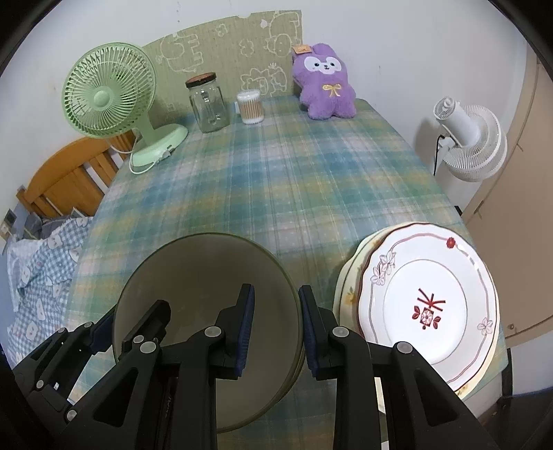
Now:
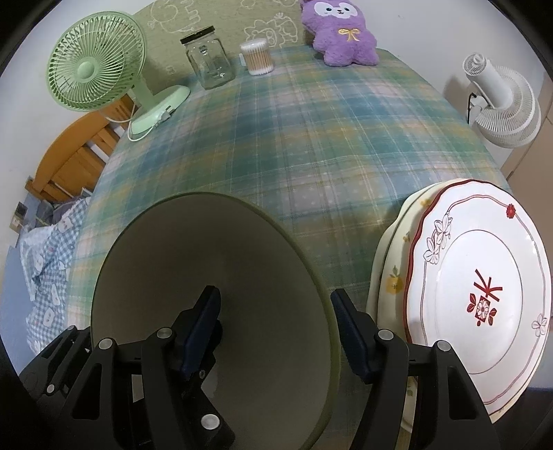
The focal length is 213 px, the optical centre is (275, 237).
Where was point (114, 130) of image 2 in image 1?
[111, 156]
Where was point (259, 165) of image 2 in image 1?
[251, 211]
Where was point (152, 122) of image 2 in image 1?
[154, 158]
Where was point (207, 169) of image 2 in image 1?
[208, 210]
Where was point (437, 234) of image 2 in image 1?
[382, 264]
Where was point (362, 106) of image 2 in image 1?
[336, 161]
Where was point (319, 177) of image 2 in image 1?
[298, 223]
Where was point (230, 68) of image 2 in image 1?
[225, 114]
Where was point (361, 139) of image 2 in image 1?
[332, 192]
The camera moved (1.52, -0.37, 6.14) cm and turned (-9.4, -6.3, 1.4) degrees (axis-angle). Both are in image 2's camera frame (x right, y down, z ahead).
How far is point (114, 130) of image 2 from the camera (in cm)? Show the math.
Same point in image 1: (111, 156)
Lens distortion: too large to triangulate
Depth ≈ 51.1 cm
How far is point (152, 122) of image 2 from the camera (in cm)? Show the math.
Same point in image 1: (154, 158)
Lens distortion: too large to triangulate
Depth ≈ 34.8 cm
